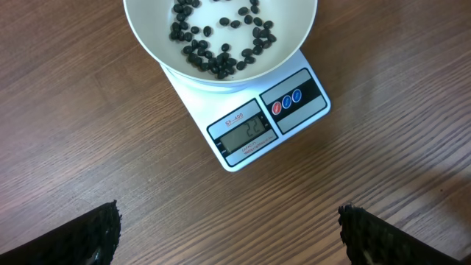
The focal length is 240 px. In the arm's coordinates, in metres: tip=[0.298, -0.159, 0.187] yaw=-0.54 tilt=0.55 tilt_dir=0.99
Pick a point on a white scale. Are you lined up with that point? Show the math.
White scale: pixel (262, 126)
Going straight down, the gripper lands at: (230, 176)
Error right in the picture ~ 0.036 m
Error up in the picture ~ 0.060 m
Picture right, in the arm's axes = (cos(yaw), sin(yaw)) = (cos(-0.54), sin(-0.54)) = (0.858, -0.514)
Picture up, in the arm's axes = (-sin(yaw), cos(yaw)) = (0.514, 0.858)
Move = error right * picture right + error up * picture up = 0.036 * (0.858, -0.514) + 0.060 * (0.514, 0.858) = (0.062, 0.033) m
Goal = tip + move = (0.298, -0.159) + (0.062, 0.033) = (0.360, -0.126) m
Length of the move = sqrt(0.062**2 + 0.033**2) = 0.070 m
Lined up (within 0.02 m)? 0.070 >= 0.02, so no
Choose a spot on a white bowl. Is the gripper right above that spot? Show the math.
White bowl: pixel (220, 44)
Going straight down, the gripper lands at: (230, 176)
Error right in the picture ~ -0.013 m
Error up in the picture ~ 0.148 m
Picture right, in the arm's axes = (cos(yaw), sin(yaw)) = (cos(-0.54), sin(-0.54)) = (0.858, -0.514)
Picture up, in the arm's axes = (-sin(yaw), cos(yaw)) = (0.514, 0.858)
Move = error right * picture right + error up * picture up = -0.013 * (0.858, -0.514) + 0.148 * (0.514, 0.858) = (0.065, 0.134) m
Goal = tip + move = (0.298, -0.159) + (0.065, 0.134) = (0.363, -0.025) m
Length of the move = sqrt(0.065**2 + 0.134**2) = 0.149 m
Lined up (within 0.02 m)? 0.149 >= 0.02, so no
